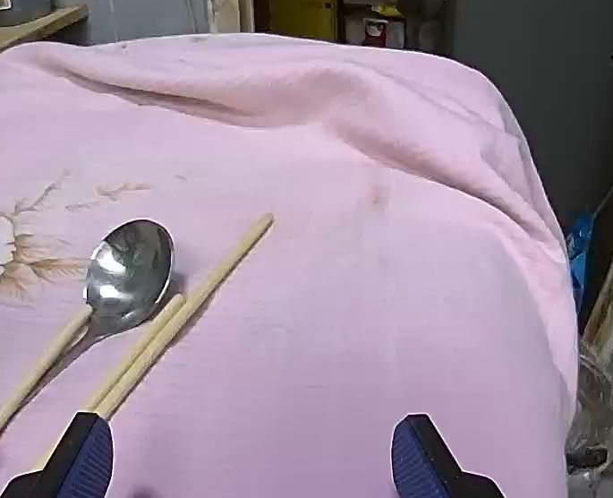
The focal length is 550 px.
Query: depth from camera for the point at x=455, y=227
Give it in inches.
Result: ~9.3 in.
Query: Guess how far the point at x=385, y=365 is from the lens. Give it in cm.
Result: ~17.4 cm.
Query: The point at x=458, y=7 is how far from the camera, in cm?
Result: ~100.6 cm.
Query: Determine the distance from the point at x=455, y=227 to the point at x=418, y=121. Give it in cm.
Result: ~6.7 cm.
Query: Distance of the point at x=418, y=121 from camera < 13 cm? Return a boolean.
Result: False
